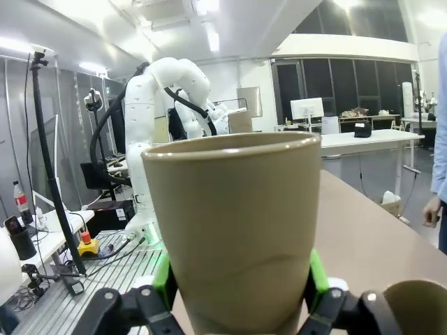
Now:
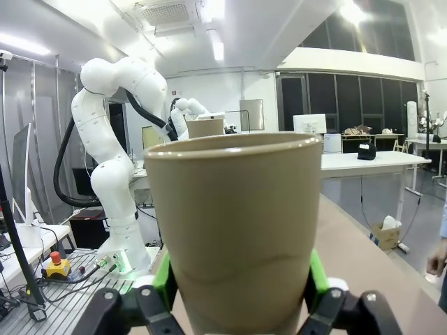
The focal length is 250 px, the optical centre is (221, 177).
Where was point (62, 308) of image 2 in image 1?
[97, 280]
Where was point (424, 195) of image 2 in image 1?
[422, 172]
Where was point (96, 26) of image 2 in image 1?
[96, 25]
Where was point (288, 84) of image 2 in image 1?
[283, 70]
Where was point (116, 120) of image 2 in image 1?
[116, 115]
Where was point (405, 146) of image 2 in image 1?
[402, 126]
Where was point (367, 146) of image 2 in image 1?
[363, 125]
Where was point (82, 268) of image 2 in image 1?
[111, 245]
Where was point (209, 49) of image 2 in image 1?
[205, 41]
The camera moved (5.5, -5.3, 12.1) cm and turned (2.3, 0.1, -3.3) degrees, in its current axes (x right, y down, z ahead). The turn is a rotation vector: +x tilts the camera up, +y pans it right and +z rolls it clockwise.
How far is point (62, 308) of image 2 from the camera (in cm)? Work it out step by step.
In image 1: (97, 280)
Lens distortion: too large to triangulate
Estimated depth ≈ 58.2 cm
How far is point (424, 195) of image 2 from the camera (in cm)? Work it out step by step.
In image 1: (422, 172)
Lens distortion: too large to triangulate
Estimated depth ≈ 291.4 cm
